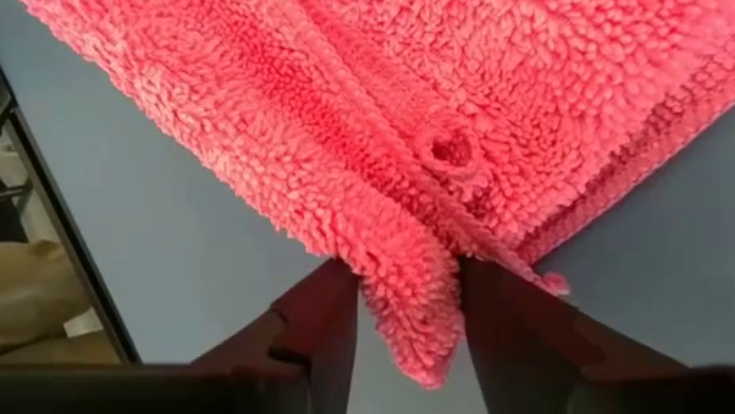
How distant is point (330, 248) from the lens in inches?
3.70

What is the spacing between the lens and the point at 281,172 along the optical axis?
97 mm

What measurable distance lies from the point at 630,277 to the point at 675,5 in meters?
0.05

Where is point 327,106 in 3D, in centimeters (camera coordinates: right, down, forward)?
(-0.9, -2.3, 10.4)

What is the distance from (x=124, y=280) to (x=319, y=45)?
0.429 ft

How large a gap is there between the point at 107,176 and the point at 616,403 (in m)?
0.17

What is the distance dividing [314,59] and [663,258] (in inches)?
3.31

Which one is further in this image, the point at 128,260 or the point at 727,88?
the point at 128,260

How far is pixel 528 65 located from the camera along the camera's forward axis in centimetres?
9.1

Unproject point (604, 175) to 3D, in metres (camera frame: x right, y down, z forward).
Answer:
(0.046, -0.006, 0.090)

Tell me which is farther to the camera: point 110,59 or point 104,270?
point 104,270

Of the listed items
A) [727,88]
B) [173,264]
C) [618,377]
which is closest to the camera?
[618,377]

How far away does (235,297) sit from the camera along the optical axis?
15.3 cm

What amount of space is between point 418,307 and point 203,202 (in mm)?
89

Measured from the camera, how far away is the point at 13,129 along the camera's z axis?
203 millimetres

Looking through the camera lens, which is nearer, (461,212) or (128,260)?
(461,212)

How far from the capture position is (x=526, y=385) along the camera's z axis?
0.07 meters

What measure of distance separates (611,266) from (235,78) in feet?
0.30

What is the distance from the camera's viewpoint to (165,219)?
162 millimetres

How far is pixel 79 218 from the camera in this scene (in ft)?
0.61

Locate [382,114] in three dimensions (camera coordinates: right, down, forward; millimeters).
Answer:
(3, -20, 102)

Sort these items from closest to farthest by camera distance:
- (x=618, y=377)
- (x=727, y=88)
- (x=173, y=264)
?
(x=618, y=377) → (x=727, y=88) → (x=173, y=264)

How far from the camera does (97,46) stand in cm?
9.9
